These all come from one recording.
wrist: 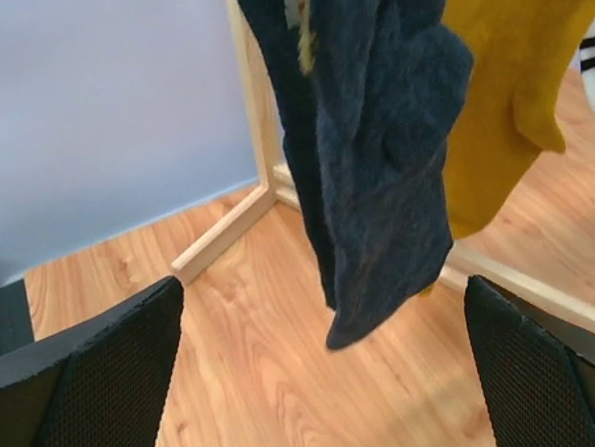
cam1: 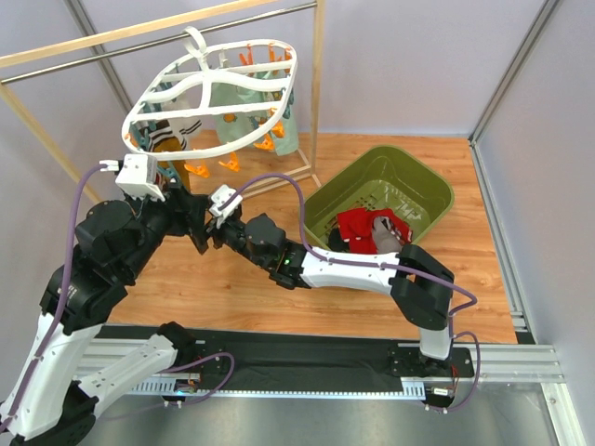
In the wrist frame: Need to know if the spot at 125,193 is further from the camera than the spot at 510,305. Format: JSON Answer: {"answer": true}
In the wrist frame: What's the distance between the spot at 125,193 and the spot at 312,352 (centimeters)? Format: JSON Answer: {"answer_cm": 27.6}
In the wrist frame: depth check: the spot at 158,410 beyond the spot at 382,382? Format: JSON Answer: {"answer": false}
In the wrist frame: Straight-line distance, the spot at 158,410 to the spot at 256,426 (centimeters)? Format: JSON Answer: {"answer_cm": 27.0}
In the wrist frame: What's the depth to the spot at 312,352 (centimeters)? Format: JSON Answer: {"answer_cm": 41.8}
